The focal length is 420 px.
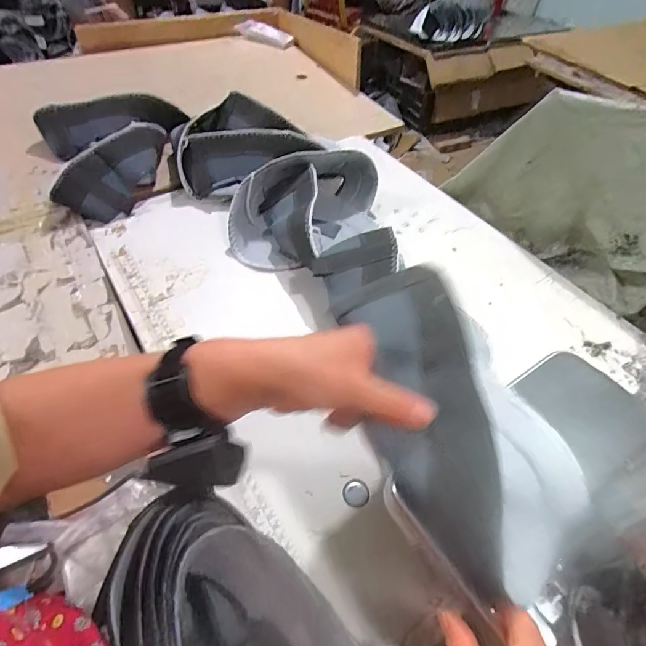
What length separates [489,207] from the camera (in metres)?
0.70

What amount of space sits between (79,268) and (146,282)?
0.10 metres

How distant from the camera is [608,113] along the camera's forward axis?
50.8cm

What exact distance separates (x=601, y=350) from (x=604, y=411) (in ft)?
0.68

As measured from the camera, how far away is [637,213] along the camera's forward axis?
0.50m

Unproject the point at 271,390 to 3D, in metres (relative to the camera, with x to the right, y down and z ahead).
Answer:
(-0.035, 0.045, 0.288)

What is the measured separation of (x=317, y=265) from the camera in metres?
0.50

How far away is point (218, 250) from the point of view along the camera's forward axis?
1.951 feet

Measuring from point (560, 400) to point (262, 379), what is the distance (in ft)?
0.83

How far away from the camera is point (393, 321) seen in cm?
32.0

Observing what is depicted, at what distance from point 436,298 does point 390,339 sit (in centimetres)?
5.7

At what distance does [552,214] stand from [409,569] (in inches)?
20.82

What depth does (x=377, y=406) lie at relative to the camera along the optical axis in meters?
0.28

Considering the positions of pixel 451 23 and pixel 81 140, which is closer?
pixel 81 140

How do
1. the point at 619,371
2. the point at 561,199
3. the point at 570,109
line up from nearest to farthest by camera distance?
the point at 619,371, the point at 570,109, the point at 561,199

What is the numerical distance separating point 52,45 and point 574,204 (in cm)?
212.4

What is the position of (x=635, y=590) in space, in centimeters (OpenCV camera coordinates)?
(18.1, 15.4, 24.5)

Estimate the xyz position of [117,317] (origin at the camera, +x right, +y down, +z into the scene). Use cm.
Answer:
(-26.0, -0.8, 53.8)

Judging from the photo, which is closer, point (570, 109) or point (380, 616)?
point (380, 616)

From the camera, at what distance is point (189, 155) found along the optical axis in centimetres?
66.0

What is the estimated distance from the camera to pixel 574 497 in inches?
11.22

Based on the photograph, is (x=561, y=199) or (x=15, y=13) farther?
(x=15, y=13)

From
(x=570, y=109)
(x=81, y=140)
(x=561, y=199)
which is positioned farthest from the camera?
(x=81, y=140)
